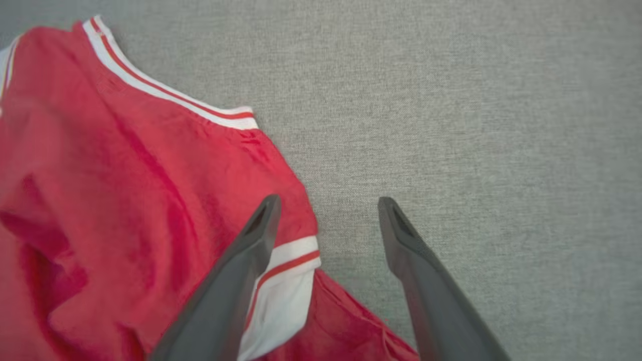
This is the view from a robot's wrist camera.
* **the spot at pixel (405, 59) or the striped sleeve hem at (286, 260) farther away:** The spot at pixel (405, 59)
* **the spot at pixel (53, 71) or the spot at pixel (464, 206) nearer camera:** The spot at pixel (464, 206)
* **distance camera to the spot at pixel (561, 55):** 14.0cm
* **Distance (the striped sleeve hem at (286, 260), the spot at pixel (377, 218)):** 5.1cm
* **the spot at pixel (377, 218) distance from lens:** 12.9cm
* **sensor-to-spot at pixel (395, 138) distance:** 13.7cm
